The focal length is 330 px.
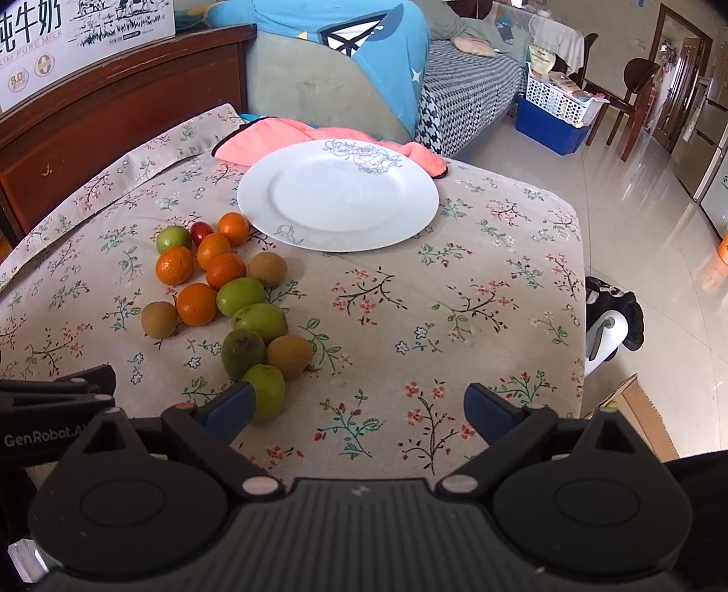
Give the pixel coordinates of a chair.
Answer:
(637, 86)

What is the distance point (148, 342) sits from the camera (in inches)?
8.60

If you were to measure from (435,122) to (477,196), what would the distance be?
237 millimetres

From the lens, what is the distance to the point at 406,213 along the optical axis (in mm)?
319

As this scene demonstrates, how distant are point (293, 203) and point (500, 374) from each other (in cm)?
24.7

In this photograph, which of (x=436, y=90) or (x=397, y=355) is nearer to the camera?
(x=397, y=355)

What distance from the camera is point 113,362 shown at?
0.204m

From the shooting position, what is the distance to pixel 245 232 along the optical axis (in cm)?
27.9

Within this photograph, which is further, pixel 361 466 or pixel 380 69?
pixel 380 69

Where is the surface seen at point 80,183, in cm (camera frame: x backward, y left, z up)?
(-31.2, 36.8, 16.3)

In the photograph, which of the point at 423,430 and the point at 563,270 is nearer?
the point at 423,430

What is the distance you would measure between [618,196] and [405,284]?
1680mm

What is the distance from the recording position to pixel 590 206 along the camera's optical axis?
1118 millimetres

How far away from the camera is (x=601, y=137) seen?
1904 mm

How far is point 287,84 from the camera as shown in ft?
1.577

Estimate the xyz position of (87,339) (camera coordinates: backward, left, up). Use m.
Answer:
(-0.213, 0.224, -0.027)

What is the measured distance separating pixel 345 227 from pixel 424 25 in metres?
0.341

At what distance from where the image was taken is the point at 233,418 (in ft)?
0.352
